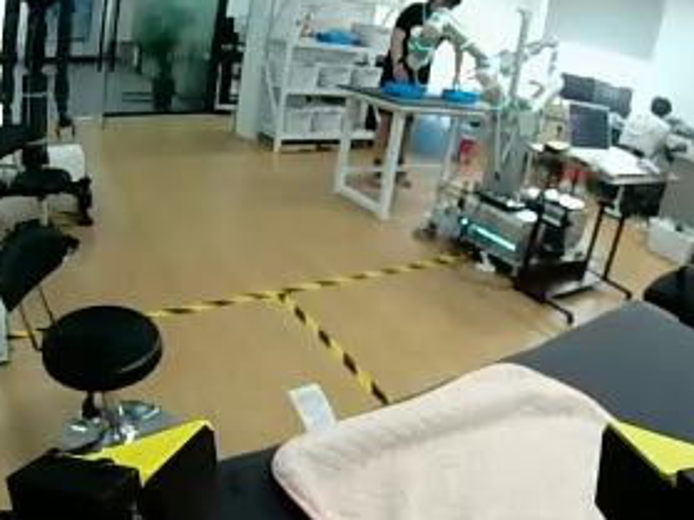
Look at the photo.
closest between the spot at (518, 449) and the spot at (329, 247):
The spot at (518, 449).
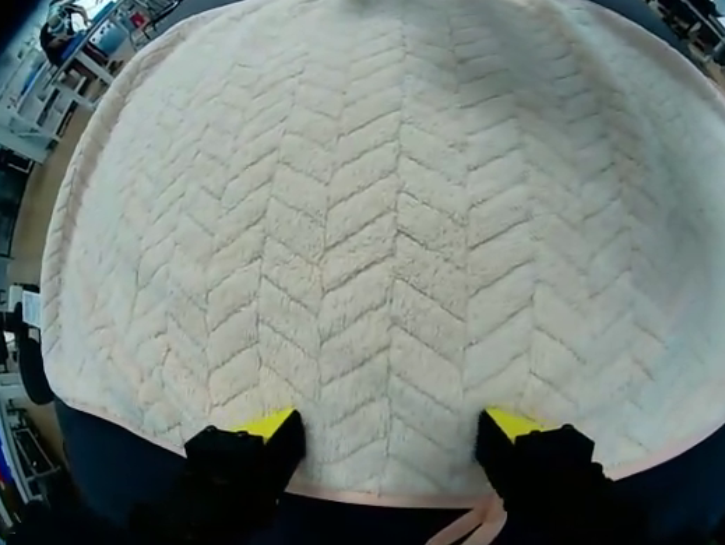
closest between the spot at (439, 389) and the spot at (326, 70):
The spot at (439, 389).
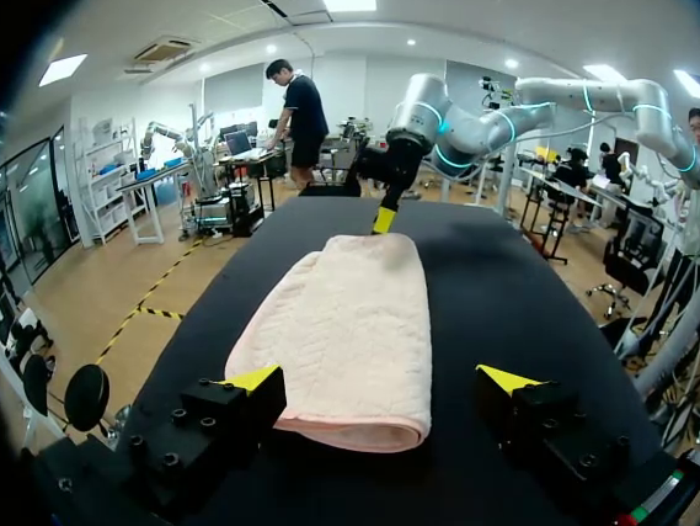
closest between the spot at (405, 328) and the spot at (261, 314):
The spot at (405, 328).
